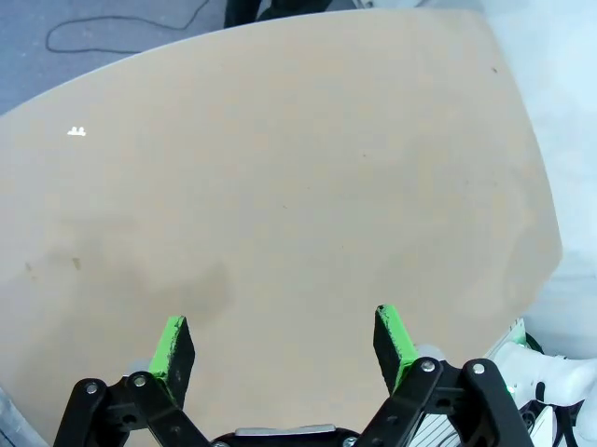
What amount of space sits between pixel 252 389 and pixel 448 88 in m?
0.516

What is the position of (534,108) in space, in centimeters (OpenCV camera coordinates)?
(84.5, -49.0, 97.7)

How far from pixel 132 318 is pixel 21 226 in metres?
0.159

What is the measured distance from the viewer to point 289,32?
0.374 meters

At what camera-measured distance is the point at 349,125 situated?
15.69 inches

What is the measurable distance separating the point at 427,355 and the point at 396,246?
0.323 m

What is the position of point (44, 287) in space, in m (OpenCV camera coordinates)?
(-0.269, 0.048, 0.272)

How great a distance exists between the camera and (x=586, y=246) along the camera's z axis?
95.0 centimetres

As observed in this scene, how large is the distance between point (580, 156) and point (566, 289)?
545mm

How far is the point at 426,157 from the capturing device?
443 millimetres

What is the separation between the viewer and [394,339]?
4.65 inches

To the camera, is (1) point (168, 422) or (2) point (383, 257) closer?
(1) point (168, 422)

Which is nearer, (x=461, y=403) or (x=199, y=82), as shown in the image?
(x=461, y=403)

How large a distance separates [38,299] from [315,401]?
0.337 meters

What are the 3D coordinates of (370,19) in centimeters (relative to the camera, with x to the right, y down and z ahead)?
(9.7, -33.0, 42.0)

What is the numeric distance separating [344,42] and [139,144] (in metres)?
0.296

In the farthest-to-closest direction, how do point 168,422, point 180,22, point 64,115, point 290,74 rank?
1. point 180,22
2. point 290,74
3. point 64,115
4. point 168,422

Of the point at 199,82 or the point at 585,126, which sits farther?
the point at 585,126

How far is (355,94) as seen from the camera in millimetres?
403

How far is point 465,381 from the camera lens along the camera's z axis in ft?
0.309

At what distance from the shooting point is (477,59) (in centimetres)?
51.1

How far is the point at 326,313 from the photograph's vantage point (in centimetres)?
38.3

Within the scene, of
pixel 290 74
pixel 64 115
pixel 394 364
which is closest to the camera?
pixel 394 364
